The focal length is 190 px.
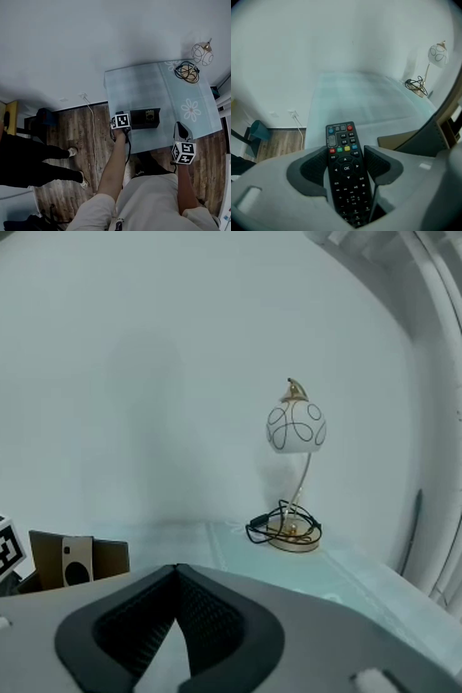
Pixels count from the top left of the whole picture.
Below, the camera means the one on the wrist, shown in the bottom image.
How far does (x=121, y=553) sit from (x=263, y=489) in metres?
0.533

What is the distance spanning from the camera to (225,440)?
1.989 ft

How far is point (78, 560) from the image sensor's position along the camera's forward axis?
0.143m

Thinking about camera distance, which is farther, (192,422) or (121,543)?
(192,422)

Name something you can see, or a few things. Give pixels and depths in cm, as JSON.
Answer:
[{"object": "container", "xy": [75, 561], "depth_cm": 14.1}]

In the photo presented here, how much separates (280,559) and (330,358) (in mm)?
692

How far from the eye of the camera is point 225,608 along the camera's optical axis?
60 mm

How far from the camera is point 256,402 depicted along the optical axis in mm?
613

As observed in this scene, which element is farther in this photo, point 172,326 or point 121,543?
point 172,326

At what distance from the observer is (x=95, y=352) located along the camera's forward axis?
0.486 m

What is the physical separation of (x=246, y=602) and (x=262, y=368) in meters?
0.660

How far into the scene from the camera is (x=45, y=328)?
41.7 cm

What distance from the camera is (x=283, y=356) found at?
0.617 m

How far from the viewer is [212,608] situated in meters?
0.065

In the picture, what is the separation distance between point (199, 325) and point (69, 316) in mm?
502

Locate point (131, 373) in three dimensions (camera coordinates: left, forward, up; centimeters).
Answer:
(30.6, 52.3, 29.6)

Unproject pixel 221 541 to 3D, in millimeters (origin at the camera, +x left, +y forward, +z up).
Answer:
(21, 491, -217)

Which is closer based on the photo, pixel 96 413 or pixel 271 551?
pixel 271 551
